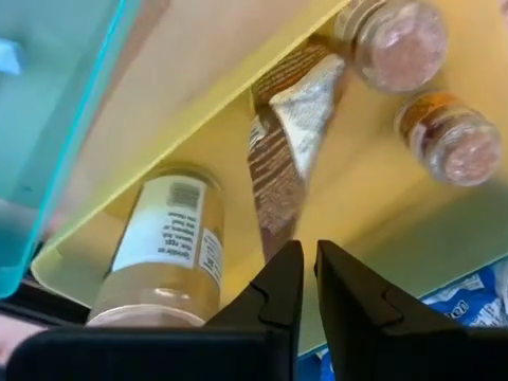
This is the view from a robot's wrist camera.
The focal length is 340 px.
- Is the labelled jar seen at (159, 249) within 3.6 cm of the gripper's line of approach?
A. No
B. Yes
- A
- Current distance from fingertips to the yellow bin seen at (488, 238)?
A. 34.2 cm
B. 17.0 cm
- B
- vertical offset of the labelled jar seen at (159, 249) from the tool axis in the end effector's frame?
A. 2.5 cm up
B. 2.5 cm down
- B
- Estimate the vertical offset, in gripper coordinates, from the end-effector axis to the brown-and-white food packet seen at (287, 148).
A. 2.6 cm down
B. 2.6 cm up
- B
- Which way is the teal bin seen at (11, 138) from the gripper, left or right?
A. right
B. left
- B
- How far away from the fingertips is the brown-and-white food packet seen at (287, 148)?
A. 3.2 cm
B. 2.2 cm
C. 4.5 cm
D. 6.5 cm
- C
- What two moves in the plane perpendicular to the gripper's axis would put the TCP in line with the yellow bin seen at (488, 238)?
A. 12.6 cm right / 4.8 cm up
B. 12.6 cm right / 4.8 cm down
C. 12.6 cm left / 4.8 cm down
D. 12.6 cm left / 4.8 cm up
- B
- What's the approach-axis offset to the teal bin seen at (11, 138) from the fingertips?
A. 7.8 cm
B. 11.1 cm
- B
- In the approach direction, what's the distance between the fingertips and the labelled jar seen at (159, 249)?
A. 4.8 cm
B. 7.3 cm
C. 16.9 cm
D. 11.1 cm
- A
